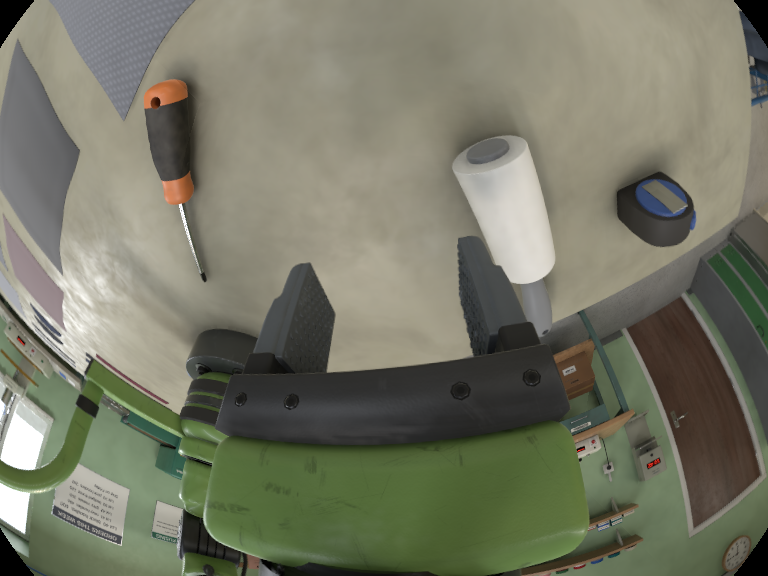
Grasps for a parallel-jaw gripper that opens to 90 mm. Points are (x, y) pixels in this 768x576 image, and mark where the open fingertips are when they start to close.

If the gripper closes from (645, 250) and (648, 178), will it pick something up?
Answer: Yes

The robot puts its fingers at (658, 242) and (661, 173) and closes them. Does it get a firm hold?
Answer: Yes

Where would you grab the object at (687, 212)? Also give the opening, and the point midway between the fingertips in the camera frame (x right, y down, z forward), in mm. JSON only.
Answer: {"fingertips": [[634, 246], [686, 179]], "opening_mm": 89, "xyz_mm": [250, -67, 147]}

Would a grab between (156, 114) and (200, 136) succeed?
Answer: Yes

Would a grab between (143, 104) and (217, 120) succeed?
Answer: Yes

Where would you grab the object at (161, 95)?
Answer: [[156, 180], [212, 128]]

